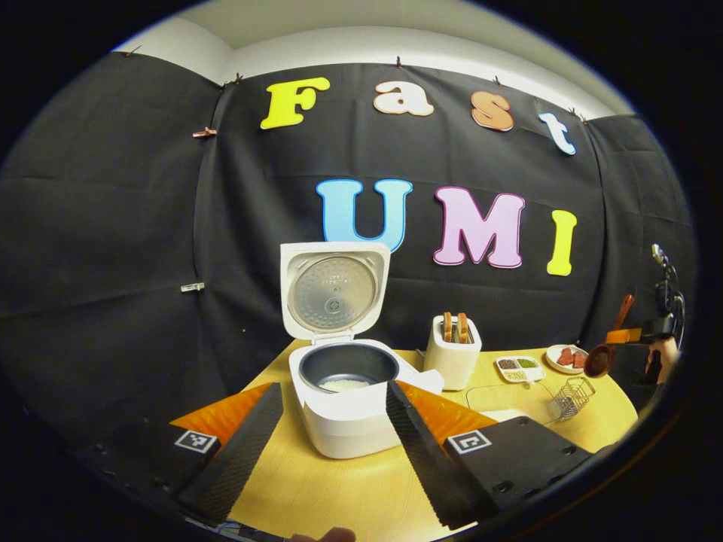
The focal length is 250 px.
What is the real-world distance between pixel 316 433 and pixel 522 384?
0.60 m

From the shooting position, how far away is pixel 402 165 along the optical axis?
0.78 meters

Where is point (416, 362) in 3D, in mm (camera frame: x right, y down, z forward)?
(195, 349, 751)

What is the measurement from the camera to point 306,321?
515 millimetres

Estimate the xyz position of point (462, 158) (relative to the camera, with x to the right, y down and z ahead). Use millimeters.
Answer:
(390, -472, 753)

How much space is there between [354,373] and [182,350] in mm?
691

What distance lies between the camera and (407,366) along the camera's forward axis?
45.1 centimetres

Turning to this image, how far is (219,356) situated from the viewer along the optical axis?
0.86 metres

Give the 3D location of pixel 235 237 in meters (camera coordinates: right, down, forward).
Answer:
(-0.482, -0.151, 0.830)

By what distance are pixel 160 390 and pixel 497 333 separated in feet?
4.21

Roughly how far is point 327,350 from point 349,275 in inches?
7.98

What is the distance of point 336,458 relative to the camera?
306 millimetres

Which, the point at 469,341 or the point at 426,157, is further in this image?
the point at 426,157

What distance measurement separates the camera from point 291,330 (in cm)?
50.1

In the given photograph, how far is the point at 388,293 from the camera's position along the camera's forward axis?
0.84 m

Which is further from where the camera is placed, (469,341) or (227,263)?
(227,263)

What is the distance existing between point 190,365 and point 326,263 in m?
0.79

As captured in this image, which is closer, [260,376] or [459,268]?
[260,376]

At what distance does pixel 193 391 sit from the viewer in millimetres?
710

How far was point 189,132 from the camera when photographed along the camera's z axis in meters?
0.63

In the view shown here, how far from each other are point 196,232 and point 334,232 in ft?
1.81
